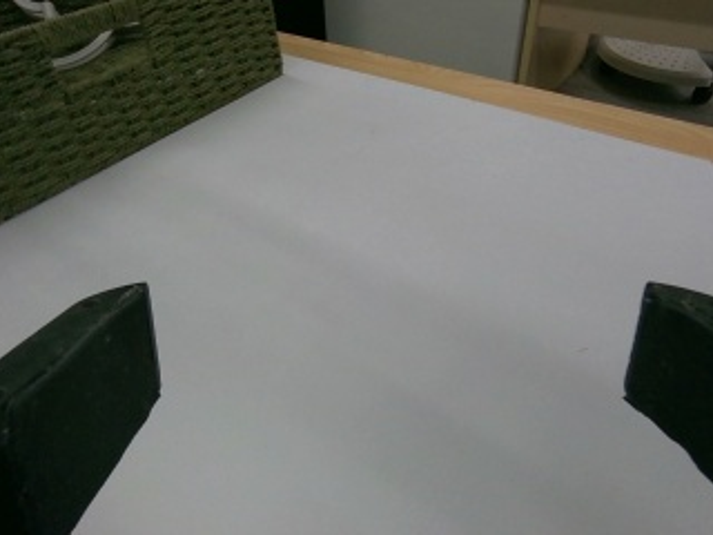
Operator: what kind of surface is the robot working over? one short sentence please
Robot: it's a smooth white tabletop with a light wood edge.
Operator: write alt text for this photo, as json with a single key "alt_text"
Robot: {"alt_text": "two dark gripper fingers over a mostly bare white tabletop, with a green woven basket at the upper left"}
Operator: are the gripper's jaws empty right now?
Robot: yes, they're empty
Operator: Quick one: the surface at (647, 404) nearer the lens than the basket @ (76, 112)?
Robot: yes
